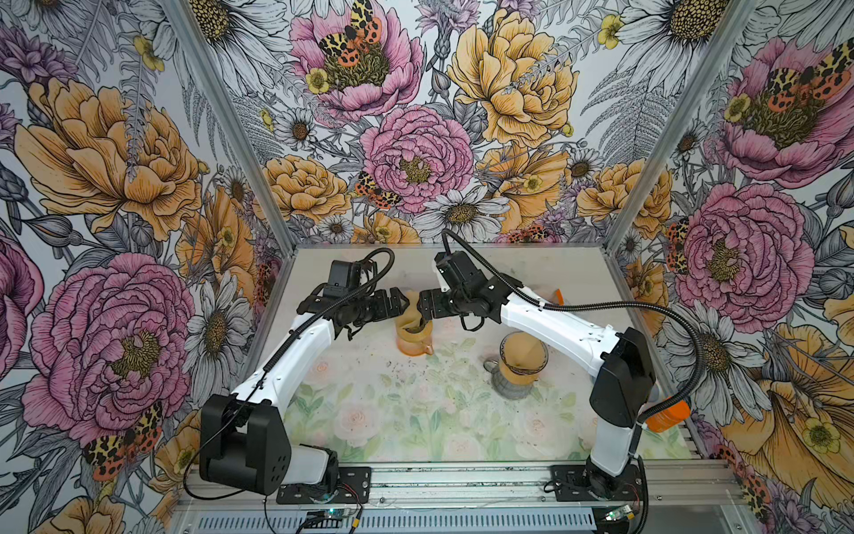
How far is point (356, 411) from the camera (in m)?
0.858
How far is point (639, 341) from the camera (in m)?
0.487
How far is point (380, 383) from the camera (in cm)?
91.1
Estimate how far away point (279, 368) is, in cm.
47.9
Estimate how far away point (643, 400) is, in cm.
49.8
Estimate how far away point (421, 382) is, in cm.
91.1
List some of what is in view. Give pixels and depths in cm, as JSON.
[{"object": "wooden ring holder front", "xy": [509, 376], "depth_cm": 80.8}, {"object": "clear grey glass carafe", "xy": [490, 362], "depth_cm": 86.9}, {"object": "orange glass carafe", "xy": [412, 349], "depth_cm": 97.3}]
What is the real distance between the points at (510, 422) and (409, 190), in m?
0.752
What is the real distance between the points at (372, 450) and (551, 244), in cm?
94.3
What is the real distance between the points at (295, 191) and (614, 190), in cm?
105.1
